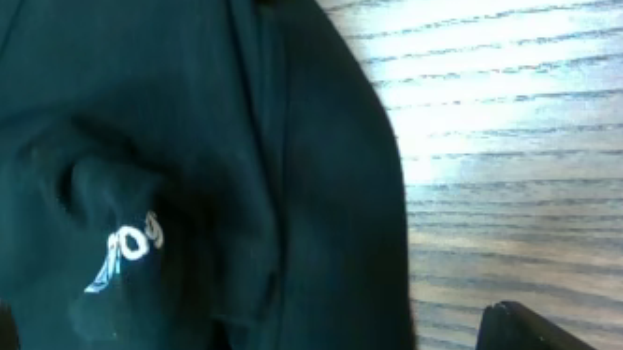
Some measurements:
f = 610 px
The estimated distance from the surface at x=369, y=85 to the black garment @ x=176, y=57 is 68 mm.
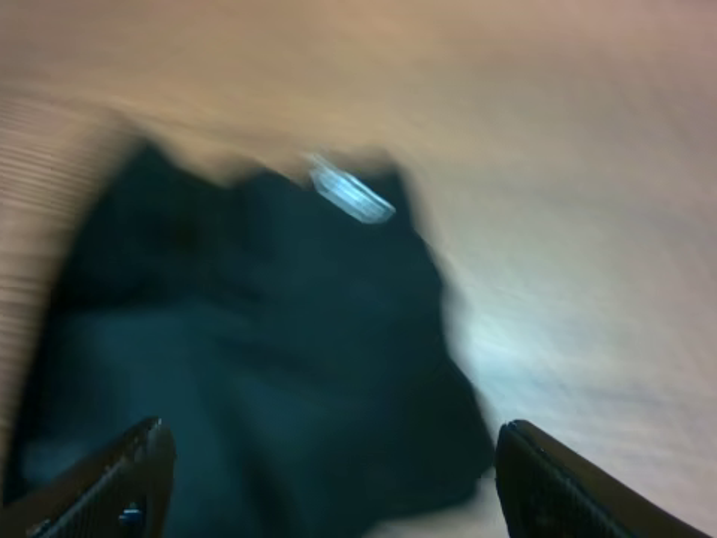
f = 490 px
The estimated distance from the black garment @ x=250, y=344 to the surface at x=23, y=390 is 140 mm.
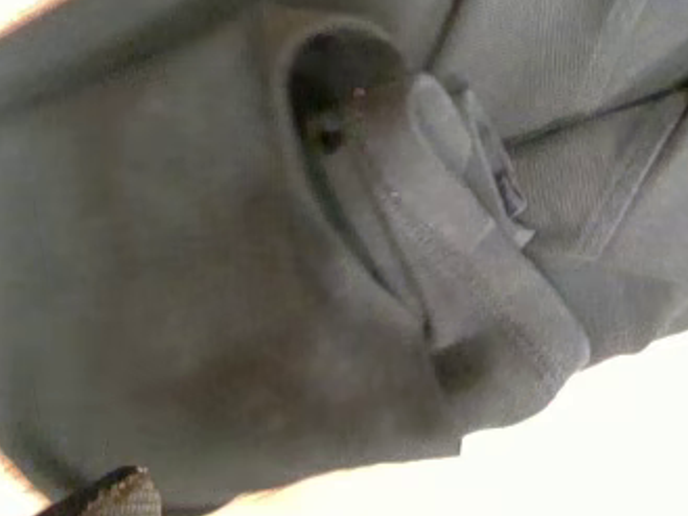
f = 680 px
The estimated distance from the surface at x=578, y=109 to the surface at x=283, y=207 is 87 mm.
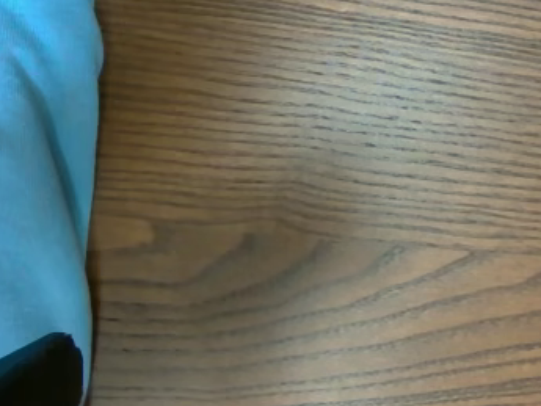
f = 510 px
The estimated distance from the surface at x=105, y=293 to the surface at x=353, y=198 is 106 mm.
